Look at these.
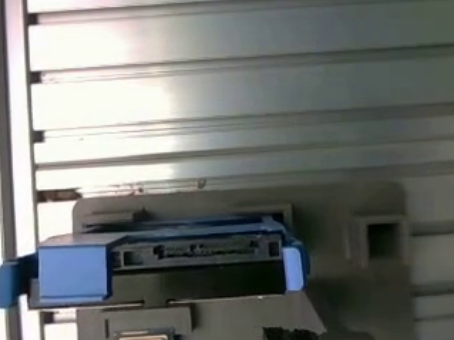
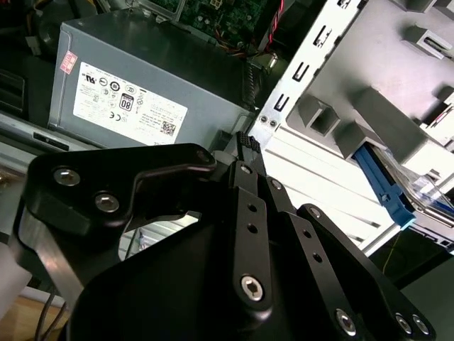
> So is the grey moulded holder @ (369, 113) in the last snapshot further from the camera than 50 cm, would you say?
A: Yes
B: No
B
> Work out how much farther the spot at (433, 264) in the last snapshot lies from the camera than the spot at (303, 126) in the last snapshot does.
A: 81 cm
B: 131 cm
B
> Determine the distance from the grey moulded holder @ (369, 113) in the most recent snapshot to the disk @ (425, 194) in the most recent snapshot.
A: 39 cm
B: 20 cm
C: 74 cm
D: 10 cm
D
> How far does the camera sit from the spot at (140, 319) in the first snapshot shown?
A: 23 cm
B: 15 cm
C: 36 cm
C
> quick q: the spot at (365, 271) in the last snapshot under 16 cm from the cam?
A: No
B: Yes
B
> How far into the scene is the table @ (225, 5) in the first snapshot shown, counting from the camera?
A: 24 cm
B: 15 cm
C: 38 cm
C
